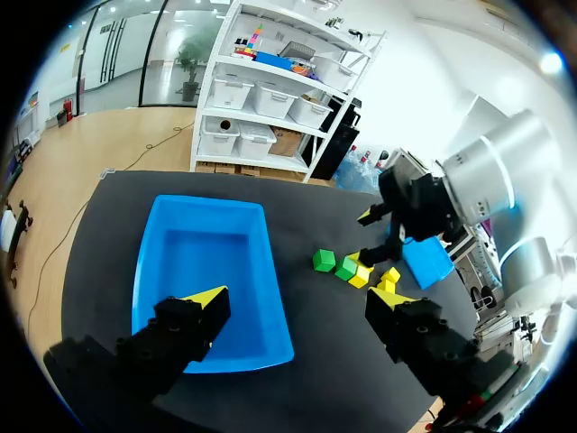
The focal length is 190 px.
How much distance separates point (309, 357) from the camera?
226mm

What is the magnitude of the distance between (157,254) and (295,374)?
258mm

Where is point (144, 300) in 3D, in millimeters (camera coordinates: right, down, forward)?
(-172, 90, 148)

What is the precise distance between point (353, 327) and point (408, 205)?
0.227 metres

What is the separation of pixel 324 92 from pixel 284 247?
1.857 metres

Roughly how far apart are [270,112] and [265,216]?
121.3 cm

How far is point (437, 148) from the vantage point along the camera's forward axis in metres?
2.654

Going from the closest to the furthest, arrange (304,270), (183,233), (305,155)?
(183,233), (304,270), (305,155)

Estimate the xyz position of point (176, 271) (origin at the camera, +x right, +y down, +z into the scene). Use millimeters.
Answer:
(-178, 75, 230)

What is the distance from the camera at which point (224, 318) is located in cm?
9.6

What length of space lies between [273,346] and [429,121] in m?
3.463

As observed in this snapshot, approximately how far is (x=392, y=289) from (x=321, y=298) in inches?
6.44

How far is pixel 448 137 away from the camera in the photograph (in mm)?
2516

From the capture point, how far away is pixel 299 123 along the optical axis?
55.90 inches

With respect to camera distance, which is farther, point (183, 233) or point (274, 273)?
point (183, 233)

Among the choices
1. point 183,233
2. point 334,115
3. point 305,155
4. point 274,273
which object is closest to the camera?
point 274,273

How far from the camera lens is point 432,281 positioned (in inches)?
15.62

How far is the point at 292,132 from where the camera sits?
1.573 metres

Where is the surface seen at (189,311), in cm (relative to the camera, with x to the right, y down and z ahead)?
(-4.6, 3.9, 6.5)

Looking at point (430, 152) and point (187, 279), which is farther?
point (430, 152)

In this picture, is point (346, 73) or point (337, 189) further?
point (346, 73)

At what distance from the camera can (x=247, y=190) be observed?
1.343ft

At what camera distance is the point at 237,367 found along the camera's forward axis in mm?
134
